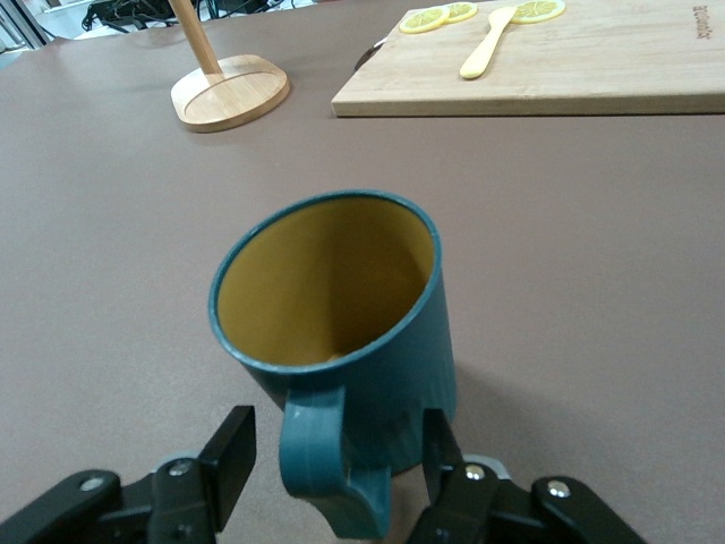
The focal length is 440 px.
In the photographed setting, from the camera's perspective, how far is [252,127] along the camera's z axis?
0.47m

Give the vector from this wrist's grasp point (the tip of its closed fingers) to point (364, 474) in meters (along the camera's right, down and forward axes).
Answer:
(0.010, 0.015, 0.008)

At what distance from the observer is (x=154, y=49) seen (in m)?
0.81

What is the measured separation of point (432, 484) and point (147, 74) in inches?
31.12

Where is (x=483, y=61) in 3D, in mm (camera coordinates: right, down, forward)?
(107, -196, 399)

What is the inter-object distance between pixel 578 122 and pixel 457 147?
94 mm

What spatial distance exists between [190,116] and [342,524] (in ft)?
1.60

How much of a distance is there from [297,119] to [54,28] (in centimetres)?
116.8

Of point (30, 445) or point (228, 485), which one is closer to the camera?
point (228, 485)

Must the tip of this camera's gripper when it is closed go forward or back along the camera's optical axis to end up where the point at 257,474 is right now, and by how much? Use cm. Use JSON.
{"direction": "forward", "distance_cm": 4.3}

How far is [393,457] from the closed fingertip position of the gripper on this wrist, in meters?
0.03

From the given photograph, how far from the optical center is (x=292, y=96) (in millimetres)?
504

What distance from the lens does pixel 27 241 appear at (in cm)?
41.4

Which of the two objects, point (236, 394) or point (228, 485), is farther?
point (236, 394)

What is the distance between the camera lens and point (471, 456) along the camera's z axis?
18.8cm

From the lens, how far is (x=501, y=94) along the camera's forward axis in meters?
0.36

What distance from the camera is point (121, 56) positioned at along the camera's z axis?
2.733 feet

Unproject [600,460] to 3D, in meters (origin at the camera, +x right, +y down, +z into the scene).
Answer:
(0.096, 0.075, 0.178)

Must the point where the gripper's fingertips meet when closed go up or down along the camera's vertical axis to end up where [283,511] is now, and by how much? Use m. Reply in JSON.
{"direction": "down", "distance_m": 0.041}

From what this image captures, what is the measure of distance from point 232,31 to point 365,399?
32.13 inches

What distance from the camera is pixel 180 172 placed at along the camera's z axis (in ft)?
1.44

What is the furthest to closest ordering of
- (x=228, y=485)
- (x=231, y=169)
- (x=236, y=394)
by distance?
(x=231, y=169)
(x=236, y=394)
(x=228, y=485)

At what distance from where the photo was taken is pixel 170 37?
83.4cm

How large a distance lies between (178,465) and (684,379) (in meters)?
0.20

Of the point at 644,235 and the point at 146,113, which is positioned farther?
the point at 146,113

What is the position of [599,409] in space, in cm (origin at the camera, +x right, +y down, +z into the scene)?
(10.3, 5.8, 19.1)

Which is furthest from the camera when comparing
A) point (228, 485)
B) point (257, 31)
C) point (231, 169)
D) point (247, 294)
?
point (257, 31)
